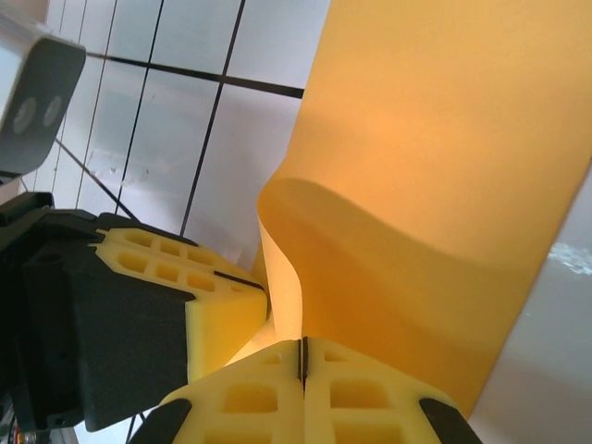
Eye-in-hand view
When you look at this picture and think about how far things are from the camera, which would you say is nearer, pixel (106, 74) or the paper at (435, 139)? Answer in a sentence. The paper at (435, 139) is closest.
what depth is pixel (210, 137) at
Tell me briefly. Somewhere near 0.187 m.
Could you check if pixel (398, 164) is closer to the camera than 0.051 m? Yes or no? no
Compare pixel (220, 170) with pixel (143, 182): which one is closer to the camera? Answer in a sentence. Pixel (220, 170) is in front.
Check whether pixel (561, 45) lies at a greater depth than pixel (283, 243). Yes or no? no
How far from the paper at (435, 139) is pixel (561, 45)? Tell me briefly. Close to 0.034 m.
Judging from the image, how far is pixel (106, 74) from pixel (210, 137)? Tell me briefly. 0.191 m
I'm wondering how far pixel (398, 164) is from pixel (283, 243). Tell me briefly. Approximately 0.055 m.
